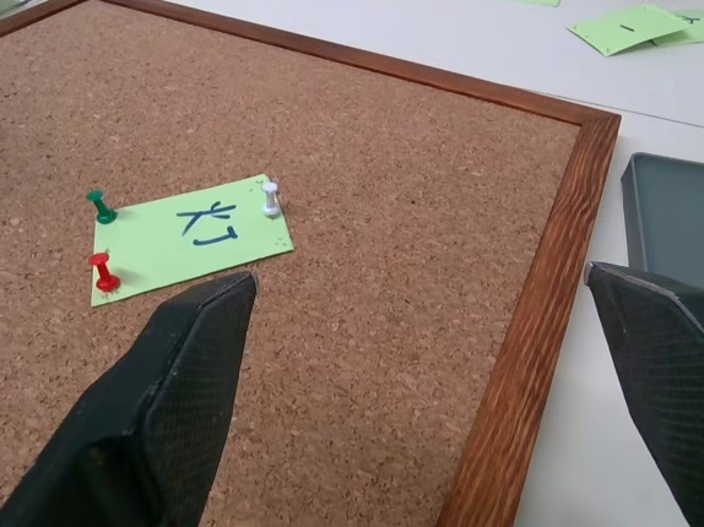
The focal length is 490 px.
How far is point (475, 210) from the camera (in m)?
0.206
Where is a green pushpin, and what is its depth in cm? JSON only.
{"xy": [106, 217], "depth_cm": 19.7}
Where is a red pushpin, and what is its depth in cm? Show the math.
Position in the image: (108, 282)
Endpoints: (95, 254), (111, 289)
Size in pixels = √((111 − 95)² + (289 − 254)²) = 38 px
Physical size ≈ 1.4 cm
Distance = focal length × physical size / size in pixels = 490 × 1.4 / 38 = 18.1 cm
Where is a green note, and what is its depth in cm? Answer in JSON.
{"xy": [155, 248], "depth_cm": 18.8}
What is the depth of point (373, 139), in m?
0.239
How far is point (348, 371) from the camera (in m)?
0.154
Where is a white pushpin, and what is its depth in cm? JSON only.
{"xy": [272, 211], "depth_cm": 19.8}
